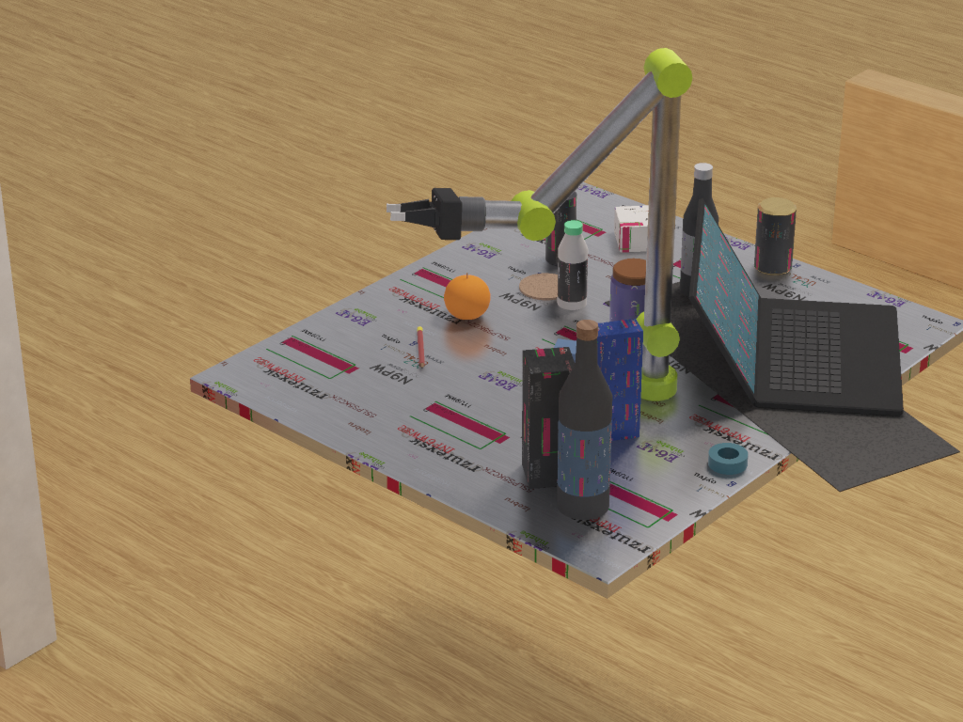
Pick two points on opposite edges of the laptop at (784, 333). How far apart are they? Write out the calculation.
Physical span ~ 38.6 cm
Edge pixels: (690, 280), (902, 400)
Apparent span = sqrt((902 - 690)**2 + (400 - 280)**2) = 244 px
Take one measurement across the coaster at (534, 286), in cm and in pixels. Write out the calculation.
Physical span ~ 6.4 cm
Edge pixels: (519, 286), (557, 286)
Apparent span = 557 - 519 = 38 px
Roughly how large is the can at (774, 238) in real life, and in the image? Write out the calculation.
Physical span ~ 13.3 cm
Edge pixels: (772, 275), (777, 198)
Apparent span = sqrt((777 - 772)**2 + (275 - 198)**2) = 77 px
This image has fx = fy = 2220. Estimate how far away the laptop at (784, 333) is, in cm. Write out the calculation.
Distance from the camera = focal length * physical span / apparent span = 2220 * 38.6 / 244 = 351.2 cm
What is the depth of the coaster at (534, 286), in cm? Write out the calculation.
Distance from the camera = focal length * physical span / apparent span = 2220 * 6.4 / 38 = 373.9 cm
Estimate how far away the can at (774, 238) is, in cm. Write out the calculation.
Distance from the camera = focal length * physical span / apparent span = 2220 * 13.3 / 77 = 383.5 cm
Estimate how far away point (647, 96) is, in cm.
321.4
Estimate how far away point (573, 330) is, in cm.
367.5
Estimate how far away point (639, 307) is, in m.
3.56
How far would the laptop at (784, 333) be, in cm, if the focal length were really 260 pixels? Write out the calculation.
Distance from the camera = focal length * physical span / apparent span = 260 * 38.6 / 244 = 41.1 cm
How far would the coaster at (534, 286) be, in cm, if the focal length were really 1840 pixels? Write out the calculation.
Distance from the camera = focal length * physical span / apparent span = 1840 * 6.4 / 38 = 309.9 cm
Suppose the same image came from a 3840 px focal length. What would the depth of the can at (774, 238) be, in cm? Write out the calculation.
Distance from the camera = focal length * physical span / apparent span = 3840 * 13.3 / 77 = 663.3 cm
